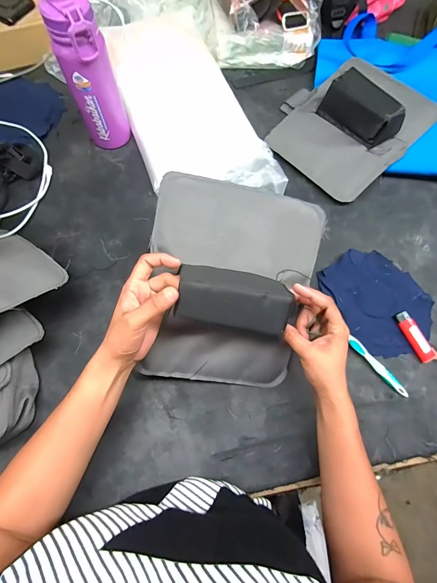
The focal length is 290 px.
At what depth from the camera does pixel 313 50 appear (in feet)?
2.12

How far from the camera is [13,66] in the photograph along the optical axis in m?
0.65

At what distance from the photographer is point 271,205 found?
384mm

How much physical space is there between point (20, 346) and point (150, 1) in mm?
822

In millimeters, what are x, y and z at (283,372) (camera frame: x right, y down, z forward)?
(96, 120, 430)

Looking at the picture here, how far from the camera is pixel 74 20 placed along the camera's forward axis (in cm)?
39.5

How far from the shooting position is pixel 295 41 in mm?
645

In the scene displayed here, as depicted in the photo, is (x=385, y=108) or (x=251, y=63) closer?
(x=385, y=108)

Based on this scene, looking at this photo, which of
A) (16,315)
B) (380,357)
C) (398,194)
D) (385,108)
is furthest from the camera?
(398,194)

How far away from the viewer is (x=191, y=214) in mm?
374

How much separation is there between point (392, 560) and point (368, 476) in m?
0.07

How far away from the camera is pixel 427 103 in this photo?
54.3 centimetres

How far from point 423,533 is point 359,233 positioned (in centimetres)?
118.2

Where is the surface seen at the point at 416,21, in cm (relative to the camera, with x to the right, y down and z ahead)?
(49.1, -66.5, 73.8)

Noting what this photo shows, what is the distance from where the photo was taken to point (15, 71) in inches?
25.42

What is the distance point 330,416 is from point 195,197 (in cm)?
31.0

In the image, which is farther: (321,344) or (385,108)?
(385,108)

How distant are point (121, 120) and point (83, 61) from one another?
0.431ft

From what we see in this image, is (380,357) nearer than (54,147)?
Yes

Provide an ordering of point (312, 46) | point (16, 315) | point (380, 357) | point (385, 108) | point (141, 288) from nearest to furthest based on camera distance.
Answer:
point (141, 288) → point (16, 315) → point (380, 357) → point (385, 108) → point (312, 46)

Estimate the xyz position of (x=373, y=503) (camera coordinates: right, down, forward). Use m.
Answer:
(0.164, 0.225, 0.307)

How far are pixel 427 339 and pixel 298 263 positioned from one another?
257 mm

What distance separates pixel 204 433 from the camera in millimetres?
405
